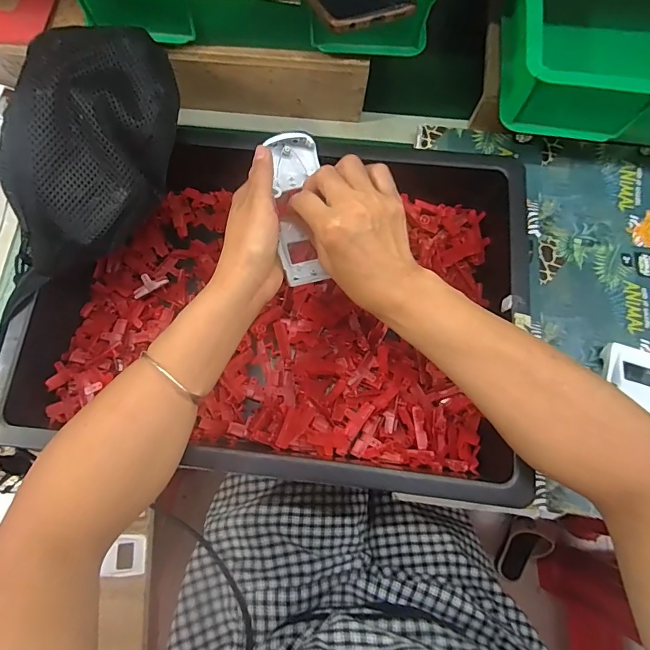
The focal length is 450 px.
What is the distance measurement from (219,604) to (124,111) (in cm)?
49.6

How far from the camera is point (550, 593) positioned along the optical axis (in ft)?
3.435

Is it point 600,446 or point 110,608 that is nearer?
point 600,446

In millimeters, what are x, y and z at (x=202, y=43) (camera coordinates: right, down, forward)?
(-129, -295, 446)

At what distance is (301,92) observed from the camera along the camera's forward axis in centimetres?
50.0

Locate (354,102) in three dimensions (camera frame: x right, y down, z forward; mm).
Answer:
(32, -260, 509)

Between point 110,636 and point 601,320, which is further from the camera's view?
point 110,636

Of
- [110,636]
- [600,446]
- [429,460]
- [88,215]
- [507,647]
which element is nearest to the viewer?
[600,446]

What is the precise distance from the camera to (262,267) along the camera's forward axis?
0.345 meters

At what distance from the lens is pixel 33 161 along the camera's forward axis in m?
0.325

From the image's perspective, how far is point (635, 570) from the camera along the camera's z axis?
29.8 centimetres

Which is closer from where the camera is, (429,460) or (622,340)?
(429,460)

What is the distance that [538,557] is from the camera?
3.579ft

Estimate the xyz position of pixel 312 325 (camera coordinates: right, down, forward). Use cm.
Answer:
(-1.4, 0.0, 45.3)

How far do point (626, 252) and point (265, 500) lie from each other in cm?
48.9

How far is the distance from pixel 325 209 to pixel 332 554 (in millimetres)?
386

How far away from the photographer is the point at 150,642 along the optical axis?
59.5cm

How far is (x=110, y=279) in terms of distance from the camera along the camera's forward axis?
1.503ft

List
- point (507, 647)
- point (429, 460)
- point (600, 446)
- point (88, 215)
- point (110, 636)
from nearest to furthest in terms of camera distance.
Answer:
1. point (600, 446)
2. point (88, 215)
3. point (429, 460)
4. point (507, 647)
5. point (110, 636)

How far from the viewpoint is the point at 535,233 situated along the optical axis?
51.5 cm

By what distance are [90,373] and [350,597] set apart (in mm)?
335

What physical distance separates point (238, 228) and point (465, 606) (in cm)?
43.6

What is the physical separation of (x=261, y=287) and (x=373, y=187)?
0.118 metres
